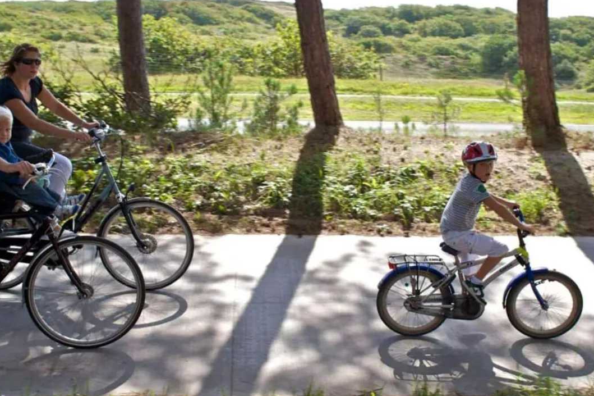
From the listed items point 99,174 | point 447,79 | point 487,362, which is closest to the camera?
point 487,362

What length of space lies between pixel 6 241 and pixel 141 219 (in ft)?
3.97

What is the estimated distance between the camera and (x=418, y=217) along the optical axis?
896 cm

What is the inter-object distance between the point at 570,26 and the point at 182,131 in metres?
47.2

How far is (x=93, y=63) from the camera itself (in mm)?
27756

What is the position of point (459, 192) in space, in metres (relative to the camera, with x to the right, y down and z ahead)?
(1.16, -0.04, 5.74)

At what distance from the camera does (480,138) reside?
12132 mm

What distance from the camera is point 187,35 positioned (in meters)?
37.9

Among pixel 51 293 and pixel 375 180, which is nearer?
pixel 51 293

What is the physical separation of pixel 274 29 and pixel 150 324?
51737 millimetres

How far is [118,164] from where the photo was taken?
32.6ft

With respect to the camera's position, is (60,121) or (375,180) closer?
(375,180)

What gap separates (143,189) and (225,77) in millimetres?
3857

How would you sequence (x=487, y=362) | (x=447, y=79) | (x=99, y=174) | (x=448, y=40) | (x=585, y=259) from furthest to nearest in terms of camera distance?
1. (x=448, y=40)
2. (x=447, y=79)
3. (x=585, y=259)
4. (x=99, y=174)
5. (x=487, y=362)

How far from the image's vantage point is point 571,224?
8.90 m

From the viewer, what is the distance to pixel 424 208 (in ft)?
29.8

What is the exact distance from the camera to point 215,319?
6.07 m

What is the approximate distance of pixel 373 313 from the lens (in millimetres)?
6313

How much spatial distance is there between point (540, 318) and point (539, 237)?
109 inches

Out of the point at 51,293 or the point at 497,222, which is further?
the point at 497,222

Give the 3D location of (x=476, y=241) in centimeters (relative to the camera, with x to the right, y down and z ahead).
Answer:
(127, 31, 570)

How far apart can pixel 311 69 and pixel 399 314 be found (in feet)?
23.2

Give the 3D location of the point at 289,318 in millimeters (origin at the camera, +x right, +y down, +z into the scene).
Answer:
(-59, 917, 6158)
